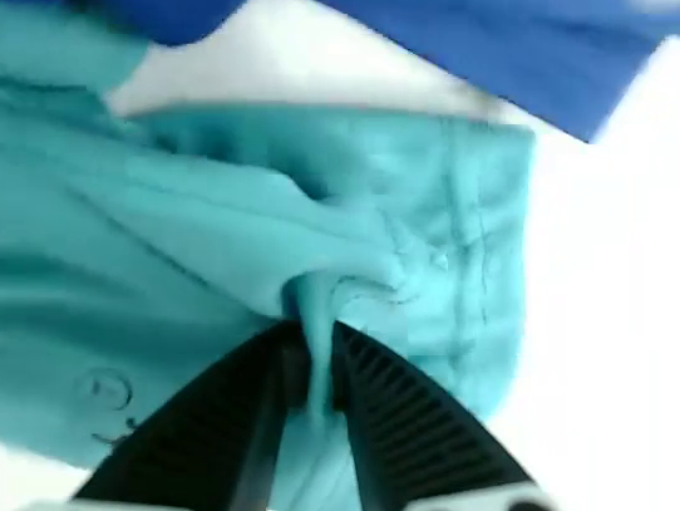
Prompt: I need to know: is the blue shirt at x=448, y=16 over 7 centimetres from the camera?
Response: Yes.

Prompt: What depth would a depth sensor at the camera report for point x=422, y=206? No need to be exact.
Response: Approx. 13 centimetres.

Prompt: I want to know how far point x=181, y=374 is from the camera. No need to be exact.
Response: Approx. 13 centimetres.

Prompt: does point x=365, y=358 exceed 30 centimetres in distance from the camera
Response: No.

